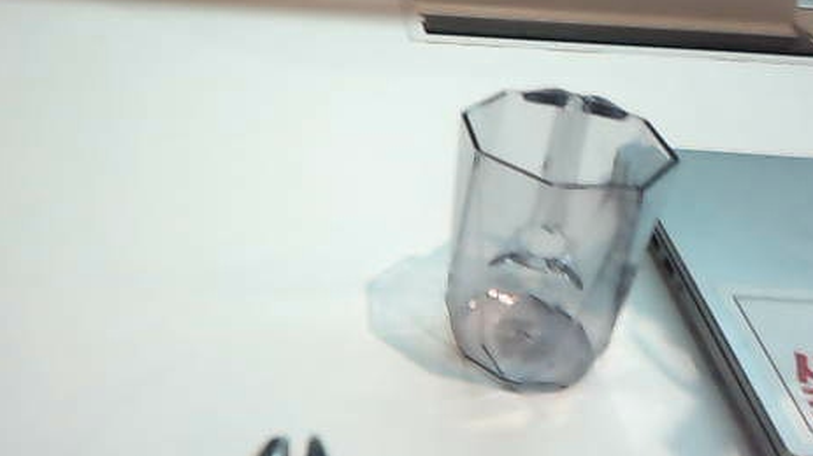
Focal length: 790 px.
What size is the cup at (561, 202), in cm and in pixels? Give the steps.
Real span: about 12.3 cm
Edges: (545, 389), (572, 93)
Apparent span = sqrt((572 - 545)^2 + (389 - 93)^2) = 297 px
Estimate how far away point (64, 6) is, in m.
0.657
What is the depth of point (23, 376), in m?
0.312
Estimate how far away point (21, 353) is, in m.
0.322
